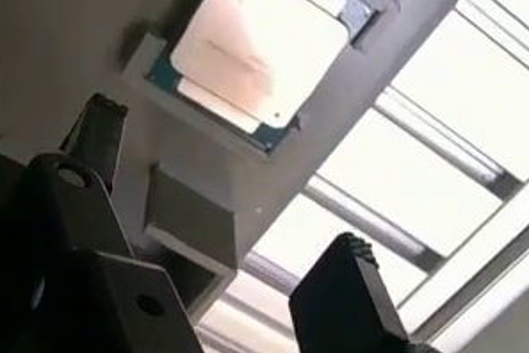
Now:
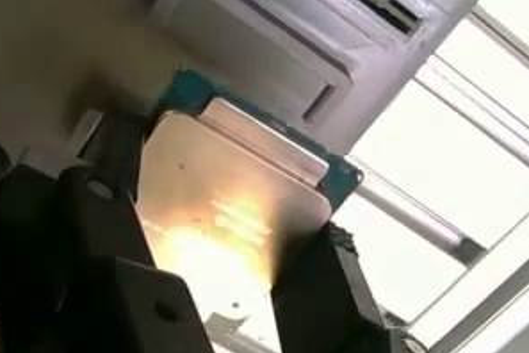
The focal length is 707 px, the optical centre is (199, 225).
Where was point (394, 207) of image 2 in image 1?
[430, 141]
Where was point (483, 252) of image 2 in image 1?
[520, 185]
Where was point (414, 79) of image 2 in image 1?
[454, 10]
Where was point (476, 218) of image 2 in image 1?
[512, 150]
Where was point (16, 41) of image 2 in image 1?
out of view
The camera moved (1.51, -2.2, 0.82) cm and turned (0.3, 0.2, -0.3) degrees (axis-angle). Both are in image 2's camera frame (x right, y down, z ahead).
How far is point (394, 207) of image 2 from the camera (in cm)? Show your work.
Same point in image 1: (430, 141)
Lens distortion: small
Without the rotation = (430, 141) rotated by (-0.3, -0.2, 0.3) degrees = (428, 146)
Shift in y = 146 - 207 = -61 px
Pixels from centre = 146 - 225 = -79 px
Depth = (focal length × move down - pixels from centre × move ahead) / shift = (707 × (-2.2) - (-79) × 0.82) / (-61) = (-1555.4 - (-64.78)) / (-61) = -1490.62 / (-61) = 24.4 cm
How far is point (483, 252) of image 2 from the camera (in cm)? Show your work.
Same point in image 1: (520, 185)
Lens distortion: small
Without the rotation = (520, 185) rotated by (-0.3, -0.2, 0.3) degrees = (517, 190)
Shift in y = 190 - 252 = -62 px
Pixels from centre = 190 - 225 = -35 px
Depth = (focal length × move down - pixels from centre × move ahead) / shift = (707 × (-2.2) - (-35) × 0.82) / (-62) = (-1555.4 - (-28.7)) / (-62) = -1526.7 / (-62) = 24.6 cm
